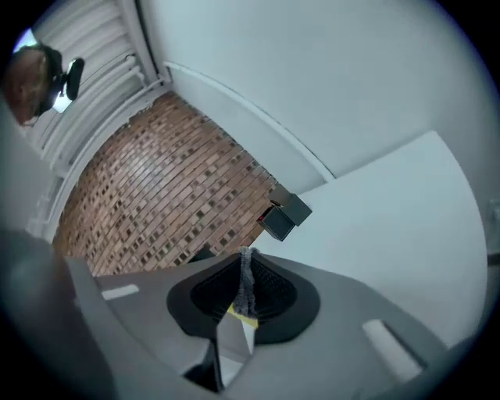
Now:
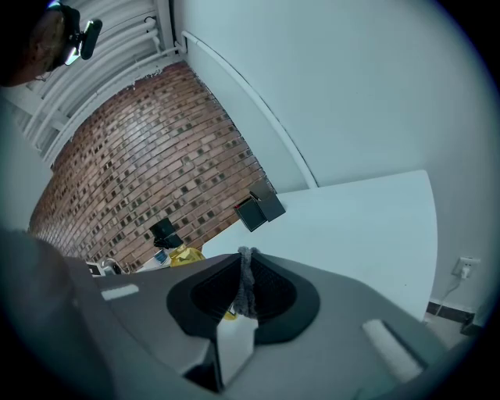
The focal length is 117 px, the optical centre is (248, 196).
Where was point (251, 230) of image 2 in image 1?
[281, 239]
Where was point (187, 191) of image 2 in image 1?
[203, 214]
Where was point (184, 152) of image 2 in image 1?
[192, 177]
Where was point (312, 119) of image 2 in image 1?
[314, 113]
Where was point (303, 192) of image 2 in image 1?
[323, 187]
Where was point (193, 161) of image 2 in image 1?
[202, 184]
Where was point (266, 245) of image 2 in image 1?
[305, 251]
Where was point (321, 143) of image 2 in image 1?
[328, 134]
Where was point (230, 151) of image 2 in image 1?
[237, 166]
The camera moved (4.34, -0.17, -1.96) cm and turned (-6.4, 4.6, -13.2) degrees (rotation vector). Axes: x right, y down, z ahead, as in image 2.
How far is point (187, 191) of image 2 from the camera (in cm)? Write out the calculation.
Same point in image 1: (203, 214)
Lens distortion: small
With the camera's turn undone = (203, 214) rotated by (6.4, -4.6, 13.2) degrees = (191, 189)
Parallax in x = 191 - 187 = 4 px, too small to triangulate
Depth: about 73.2 cm
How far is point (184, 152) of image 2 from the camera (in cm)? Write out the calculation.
Same point in image 1: (192, 177)
Lens distortion: too large to triangulate
Depth: about 73.0 cm
